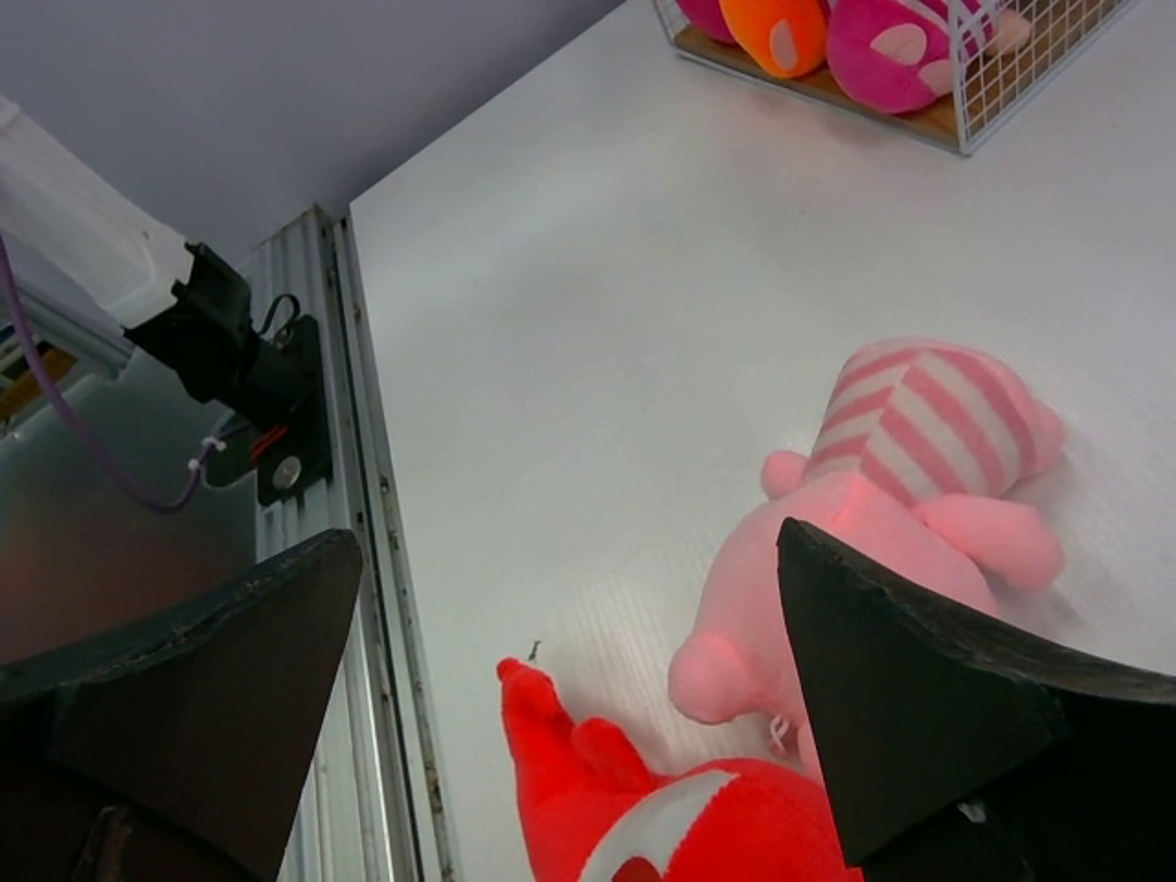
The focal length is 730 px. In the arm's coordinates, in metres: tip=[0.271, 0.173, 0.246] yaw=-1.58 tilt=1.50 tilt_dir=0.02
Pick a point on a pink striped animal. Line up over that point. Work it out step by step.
Pink striped animal: pixel (932, 430)
Going straight down, the gripper lands at: (772, 735)
Gap right in the picture ≈ 0.087 m
Gap up in the picture ≈ 0.101 m
Picture right, in the arm's axes = (cos(yaw), sin(yaw)) = (cos(-1.58), sin(-1.58)) = (-0.009, -1.000)
Picture up, in the arm's axes = (-sin(yaw), cos(yaw)) = (1.000, -0.009)
Move = gap right × picture right + gap up × picture up = 0.087 × (-0.009, -1.000) + 0.101 × (1.000, -0.009) = (0.100, -0.088) m
New position = tip + move = (0.271, 0.173) + (0.100, -0.088) = (0.371, 0.085) m
Length of the move = √(0.100² + (-0.088)²) = 0.133 m
Lined up before moving (within 0.02 m)? 0.133 ≥ 0.02, so no
